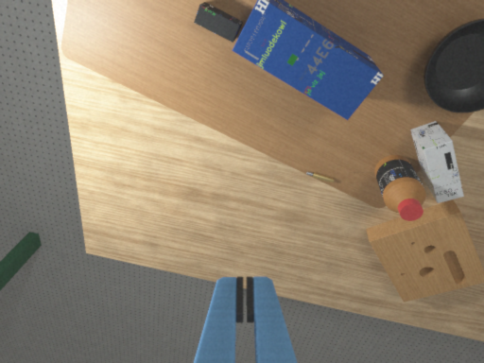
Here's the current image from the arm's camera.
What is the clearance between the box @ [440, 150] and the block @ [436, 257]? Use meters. roughly 0.057 metres
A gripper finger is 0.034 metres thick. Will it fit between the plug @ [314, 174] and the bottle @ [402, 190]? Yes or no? yes
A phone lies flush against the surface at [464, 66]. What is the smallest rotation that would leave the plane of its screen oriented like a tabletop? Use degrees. roughly 0 degrees
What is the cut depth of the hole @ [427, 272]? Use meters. roughly 0.019 metres
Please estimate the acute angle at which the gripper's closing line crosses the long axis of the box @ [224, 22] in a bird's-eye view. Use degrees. roughly 25 degrees
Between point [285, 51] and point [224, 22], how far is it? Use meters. roughly 0.110 metres
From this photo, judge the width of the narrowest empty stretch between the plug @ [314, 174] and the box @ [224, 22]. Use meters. roughly 0.243 metres
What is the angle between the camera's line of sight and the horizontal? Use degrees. roughly 56 degrees
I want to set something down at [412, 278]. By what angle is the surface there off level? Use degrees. roughly 0 degrees
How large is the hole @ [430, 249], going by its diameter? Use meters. roughly 0.020 metres
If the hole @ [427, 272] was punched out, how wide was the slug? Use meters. roughly 0.027 metres
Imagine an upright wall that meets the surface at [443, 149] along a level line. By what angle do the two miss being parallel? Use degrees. roughly 89 degrees
